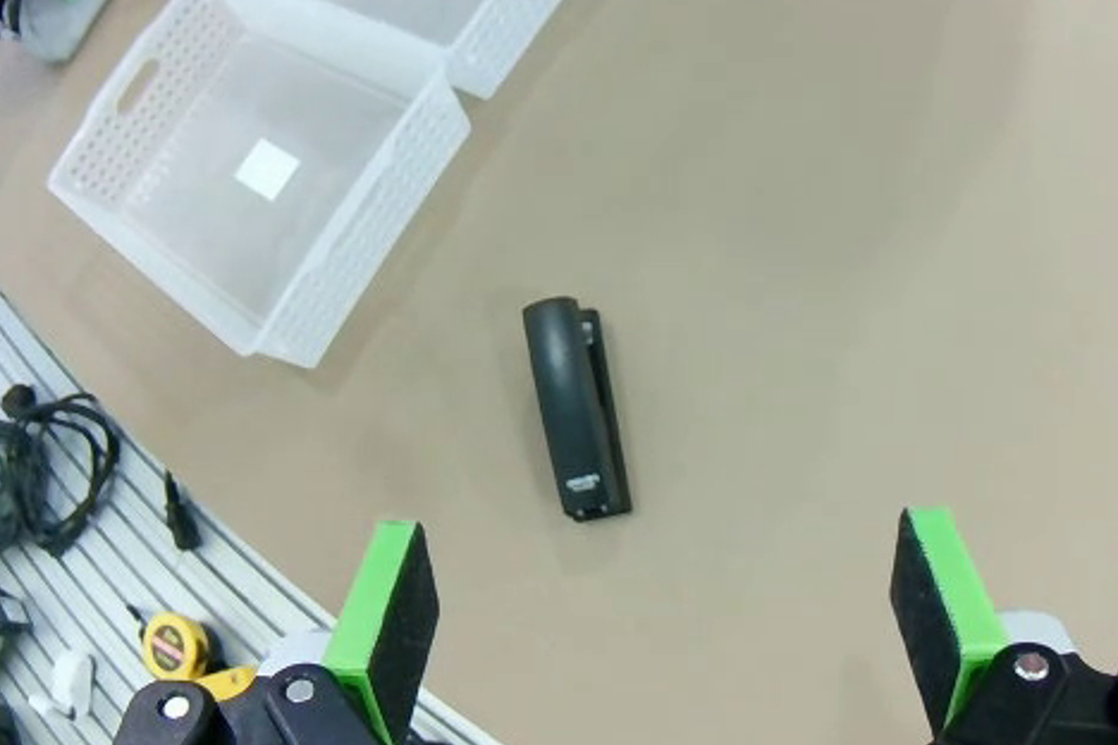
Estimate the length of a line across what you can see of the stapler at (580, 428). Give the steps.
Real size ~ 11.8 cm
Endpoints: (557, 296), (596, 520)
Apparent size = sqrt((596 - 557)**2 + (520 - 296)**2) = 227 px
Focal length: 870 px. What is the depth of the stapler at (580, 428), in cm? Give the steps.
Distance = focal length * real size / apparent size = 870 * 11.8 / 227 = 45.2 cm
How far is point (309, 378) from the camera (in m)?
0.53
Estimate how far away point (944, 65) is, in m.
0.51
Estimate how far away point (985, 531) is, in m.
0.41
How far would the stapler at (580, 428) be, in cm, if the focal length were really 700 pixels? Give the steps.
Distance = focal length * real size / apparent size = 700 * 11.8 / 227 = 36.4 cm
